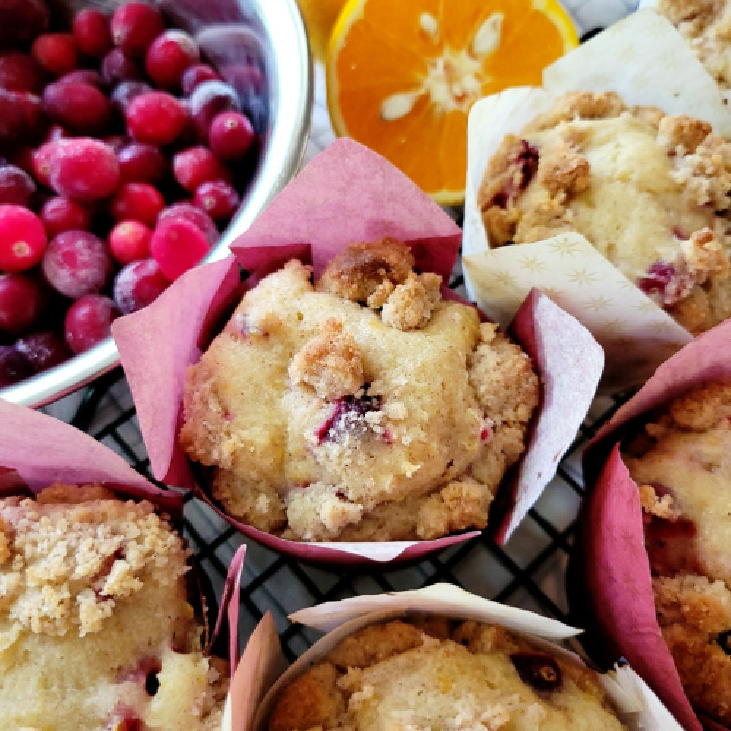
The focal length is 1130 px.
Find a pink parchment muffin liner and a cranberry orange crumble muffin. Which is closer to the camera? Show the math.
Pink parchment muffin liner: pixel (315, 237), depth ≈ 24.4 cm
Cranberry orange crumble muffin: pixel (357, 402), depth ≈ 21.8 cm
Depths: 21.8 < 24.4
Answer: cranberry orange crumble muffin
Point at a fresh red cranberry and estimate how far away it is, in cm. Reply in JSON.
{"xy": [84, 170], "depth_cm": 27.1}
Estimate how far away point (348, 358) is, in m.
0.22
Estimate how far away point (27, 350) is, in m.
0.26
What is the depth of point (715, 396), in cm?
23.2
